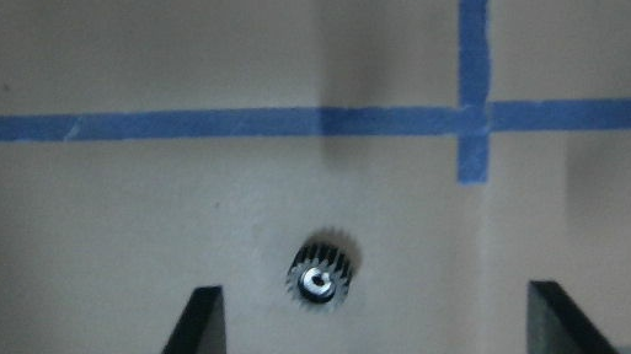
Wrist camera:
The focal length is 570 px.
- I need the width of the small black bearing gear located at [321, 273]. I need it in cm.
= 2.1
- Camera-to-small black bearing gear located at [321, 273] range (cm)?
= 19.8
